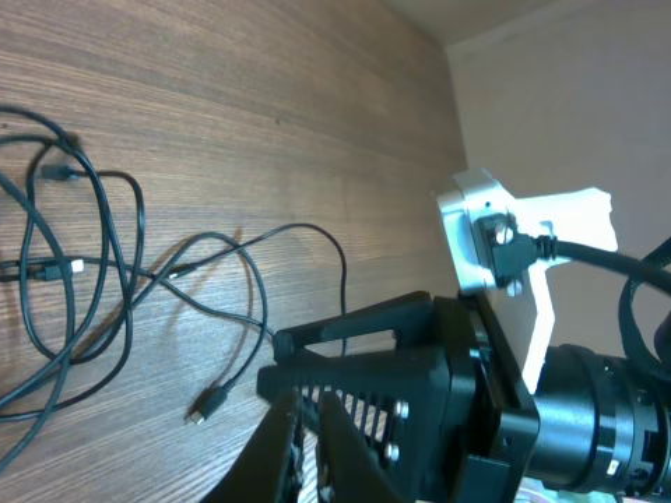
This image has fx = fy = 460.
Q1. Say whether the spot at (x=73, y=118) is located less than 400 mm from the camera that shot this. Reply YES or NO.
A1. YES.

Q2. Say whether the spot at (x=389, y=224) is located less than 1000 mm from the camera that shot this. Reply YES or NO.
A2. YES.

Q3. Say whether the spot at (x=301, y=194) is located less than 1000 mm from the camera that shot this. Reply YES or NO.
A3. YES.

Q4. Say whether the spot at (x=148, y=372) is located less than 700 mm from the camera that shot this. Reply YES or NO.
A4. YES.

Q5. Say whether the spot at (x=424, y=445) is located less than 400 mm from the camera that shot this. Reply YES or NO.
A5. YES.

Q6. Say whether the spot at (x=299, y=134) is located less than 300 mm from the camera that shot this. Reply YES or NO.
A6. NO.

